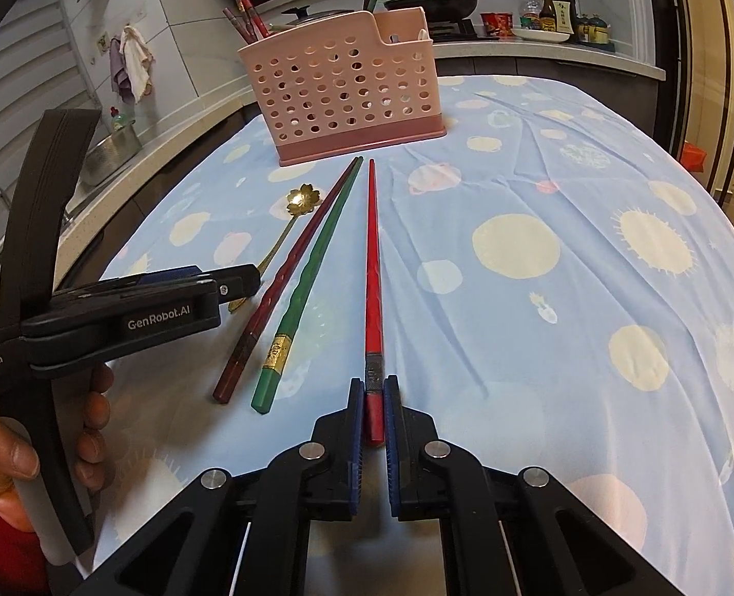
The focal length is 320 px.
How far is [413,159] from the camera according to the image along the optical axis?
10.18 inches

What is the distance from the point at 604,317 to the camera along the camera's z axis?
0.394ft

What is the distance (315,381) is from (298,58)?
28.2cm

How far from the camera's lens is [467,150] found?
0.254 m

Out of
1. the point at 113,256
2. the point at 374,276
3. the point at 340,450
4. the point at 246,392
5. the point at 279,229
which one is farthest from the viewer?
the point at 113,256

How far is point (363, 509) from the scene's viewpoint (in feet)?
0.314

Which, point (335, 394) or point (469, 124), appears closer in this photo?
point (335, 394)

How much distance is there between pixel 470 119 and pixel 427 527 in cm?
37.3

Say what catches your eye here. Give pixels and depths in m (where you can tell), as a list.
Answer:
- metal pot (112,151)
- pink perforated utensil holder (345,85): 0.254 m
- bright red chopstick (372,273): 0.169 m
- gold flower spoon (291,212): 0.240 m
- dark red chopstick (291,269): 0.192 m

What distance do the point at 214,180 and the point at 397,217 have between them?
11.38 inches

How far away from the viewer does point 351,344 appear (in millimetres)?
146

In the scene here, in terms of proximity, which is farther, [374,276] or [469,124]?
[469,124]

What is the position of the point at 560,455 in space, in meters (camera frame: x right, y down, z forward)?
(0.070, 0.057, 0.089)

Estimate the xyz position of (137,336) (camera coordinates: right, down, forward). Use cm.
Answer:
(-8.1, 1.3, 9.1)

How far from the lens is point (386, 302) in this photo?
158 mm

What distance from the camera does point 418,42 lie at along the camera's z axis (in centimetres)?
21.9

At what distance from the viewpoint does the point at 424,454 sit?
0.241ft

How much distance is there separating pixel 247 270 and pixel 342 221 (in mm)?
75
